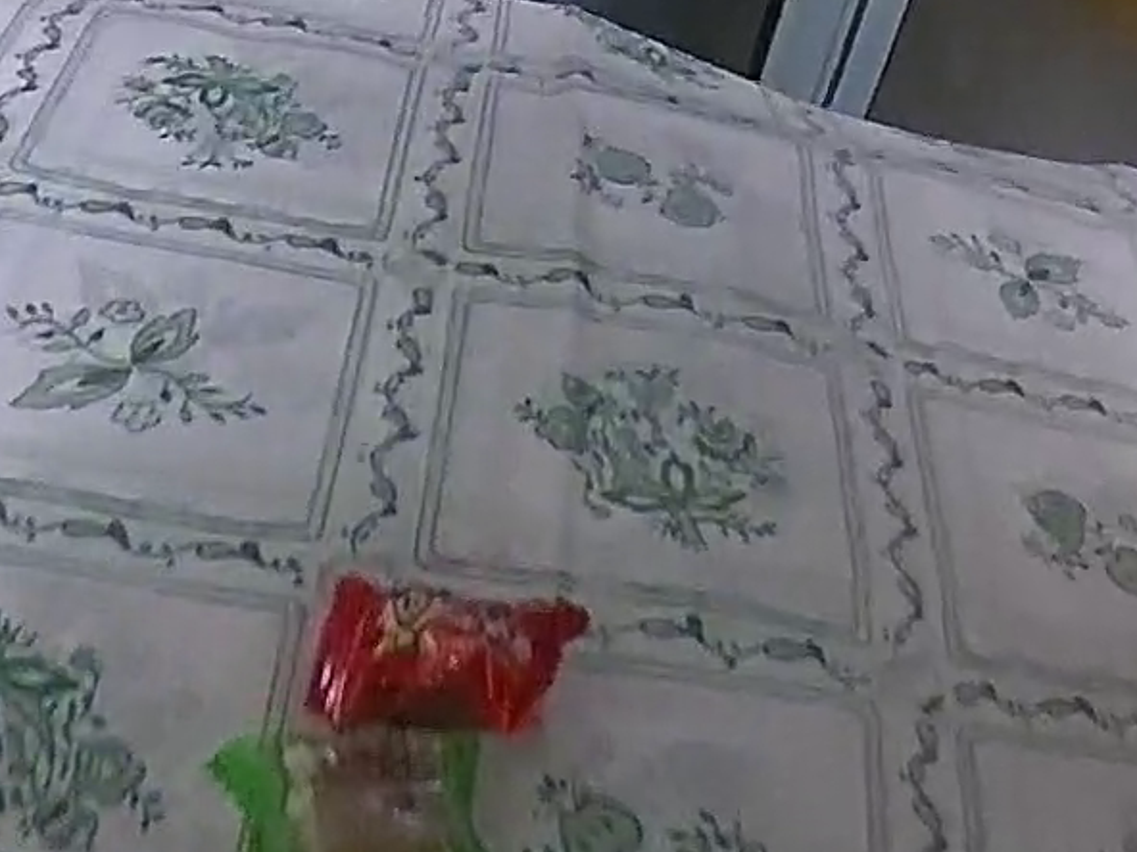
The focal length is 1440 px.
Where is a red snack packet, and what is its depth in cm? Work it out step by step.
Location: (392, 653)
Endpoints: (315, 647), (551, 677)
Size in the image = √((551 - 315)² + (677 - 647)²) = 238 px
Actual size ≈ 3.8 cm
Distance = focal length × actual size / size in the image = 1440 × 3.8 / 238 = 23.0 cm
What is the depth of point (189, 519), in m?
0.25
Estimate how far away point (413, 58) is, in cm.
35.9
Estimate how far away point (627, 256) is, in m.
0.32
